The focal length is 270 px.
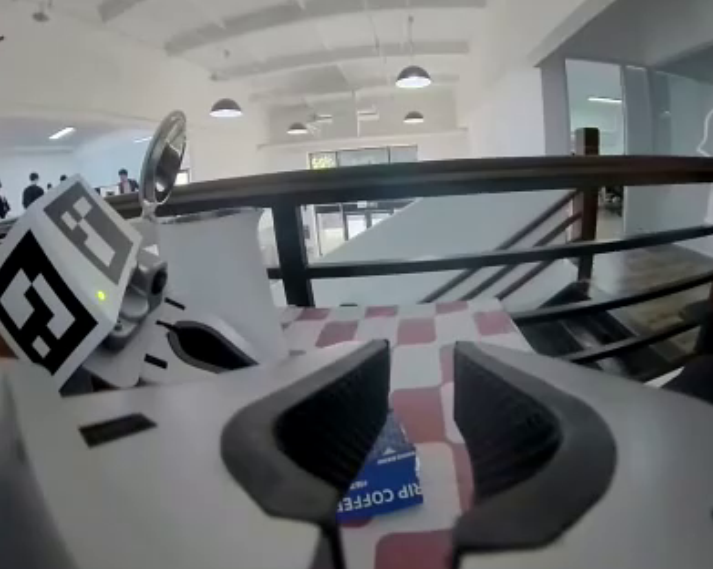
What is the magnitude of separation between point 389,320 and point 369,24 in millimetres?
4970

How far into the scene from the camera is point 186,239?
316 millimetres

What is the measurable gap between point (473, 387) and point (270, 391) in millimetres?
68

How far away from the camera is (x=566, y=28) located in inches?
44.73

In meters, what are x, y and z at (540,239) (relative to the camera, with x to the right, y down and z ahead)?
(1.477, -0.298, 1.883)

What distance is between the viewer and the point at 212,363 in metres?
0.214

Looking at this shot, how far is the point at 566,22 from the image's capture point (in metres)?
1.068

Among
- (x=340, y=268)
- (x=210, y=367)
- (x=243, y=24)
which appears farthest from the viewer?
(x=243, y=24)

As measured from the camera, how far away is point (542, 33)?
140.0 centimetres

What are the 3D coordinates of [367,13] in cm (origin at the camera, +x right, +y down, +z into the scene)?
(-7.6, -400.6, 289.1)

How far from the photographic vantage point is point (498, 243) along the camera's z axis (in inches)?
77.72

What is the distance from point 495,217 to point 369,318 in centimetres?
183.1

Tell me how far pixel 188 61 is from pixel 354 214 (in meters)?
4.362

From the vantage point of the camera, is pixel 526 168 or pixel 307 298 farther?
pixel 307 298

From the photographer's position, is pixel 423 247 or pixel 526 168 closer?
pixel 526 168

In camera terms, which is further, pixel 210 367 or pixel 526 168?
pixel 526 168

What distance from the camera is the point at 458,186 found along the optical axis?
52.0 centimetres

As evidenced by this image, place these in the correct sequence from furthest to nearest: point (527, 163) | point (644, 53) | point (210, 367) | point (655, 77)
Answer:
point (655, 77) > point (644, 53) > point (527, 163) > point (210, 367)

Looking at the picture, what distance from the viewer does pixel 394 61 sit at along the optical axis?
4245 millimetres

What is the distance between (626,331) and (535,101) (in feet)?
8.863

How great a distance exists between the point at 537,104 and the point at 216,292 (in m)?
3.505

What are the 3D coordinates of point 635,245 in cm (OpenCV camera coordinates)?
(74.0, -5.5, 50.3)

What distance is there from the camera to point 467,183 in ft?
1.674
